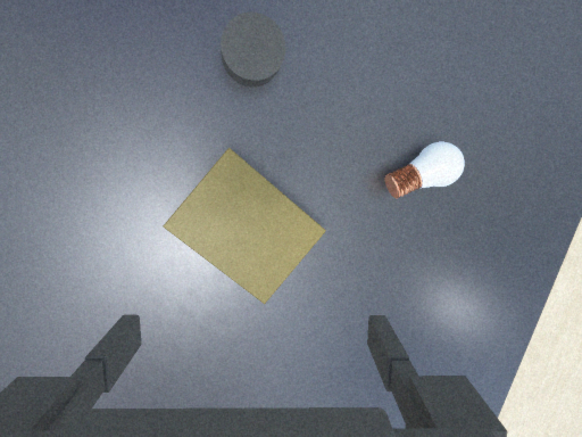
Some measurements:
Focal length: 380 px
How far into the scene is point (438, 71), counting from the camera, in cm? That's 38.1 centimeters.
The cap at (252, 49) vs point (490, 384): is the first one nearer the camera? Yes.
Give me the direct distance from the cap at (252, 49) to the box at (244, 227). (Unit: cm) Around 15.3 centimeters.
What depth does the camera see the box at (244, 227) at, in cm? The box at (244, 227) sits about 34.9 centimeters away.
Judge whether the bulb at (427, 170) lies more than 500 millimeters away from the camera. No.
